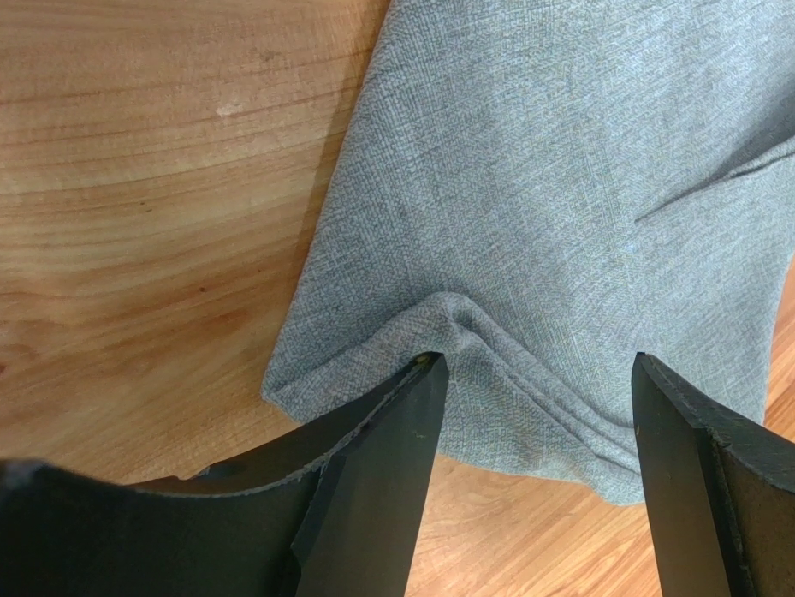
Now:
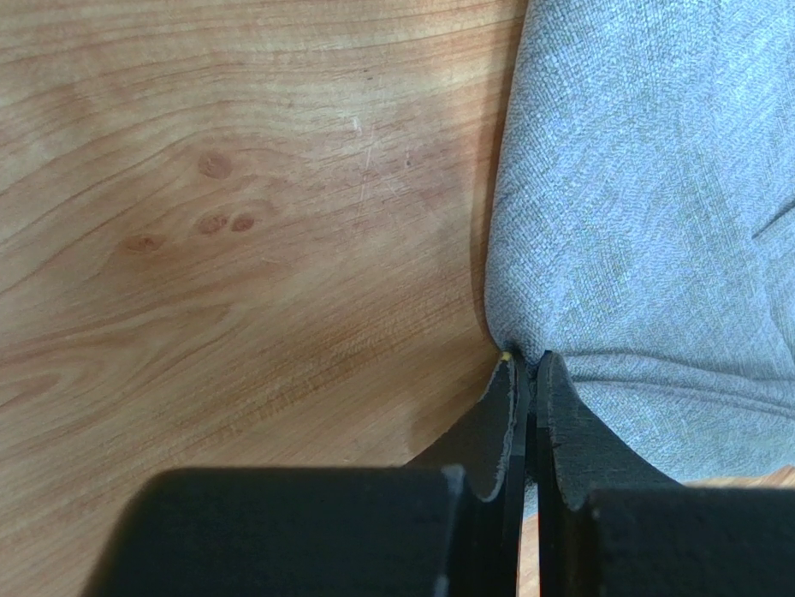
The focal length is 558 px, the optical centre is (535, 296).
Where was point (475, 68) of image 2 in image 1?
[278, 190]
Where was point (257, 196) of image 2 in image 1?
[9, 341]
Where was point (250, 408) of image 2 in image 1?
hidden
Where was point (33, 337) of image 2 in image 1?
out of view
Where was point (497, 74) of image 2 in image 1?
[305, 193]
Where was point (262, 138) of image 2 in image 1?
[11, 281]
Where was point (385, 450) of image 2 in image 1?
hidden
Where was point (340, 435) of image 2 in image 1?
hidden
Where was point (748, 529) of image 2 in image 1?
on the gripper
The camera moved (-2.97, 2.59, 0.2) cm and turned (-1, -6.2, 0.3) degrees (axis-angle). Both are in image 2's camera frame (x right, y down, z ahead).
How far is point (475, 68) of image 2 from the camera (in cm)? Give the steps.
Same point in image 1: (278, 190)
Lens distortion: small
Without the rotation = (278, 190) rotated by (1, 6.2, -0.3) degrees = (347, 186)
Disparity in x = 347 - 475 = -128 px
Pixels from centre = 347 - 535 = -188 px
Depth = (focal length · move right - pixels from centre · move ahead) / disparity = (558 · (-2.97) - (-188) · 0.2) / (-128) = (-1657.26 - (-37.6)) / (-128) = -1619.66 / (-128) = 12.7 cm
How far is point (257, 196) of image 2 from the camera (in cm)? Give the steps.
Same point in image 1: (9, 341)
Lens distortion: too large to triangulate
Depth ≈ 10.6 cm
